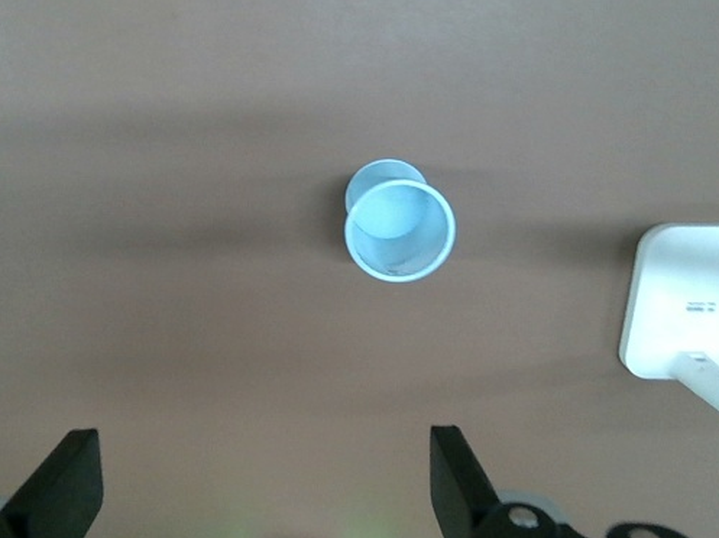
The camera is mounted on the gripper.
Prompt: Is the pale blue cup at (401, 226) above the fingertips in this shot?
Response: Yes.

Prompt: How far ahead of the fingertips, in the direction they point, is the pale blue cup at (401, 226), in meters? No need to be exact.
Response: 0.39 m more.

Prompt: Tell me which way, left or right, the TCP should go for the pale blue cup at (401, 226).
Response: Right, no doubt.

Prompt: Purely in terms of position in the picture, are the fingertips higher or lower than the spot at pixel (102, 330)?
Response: In the picture, the fingertips appear lower than the spot at pixel (102, 330).

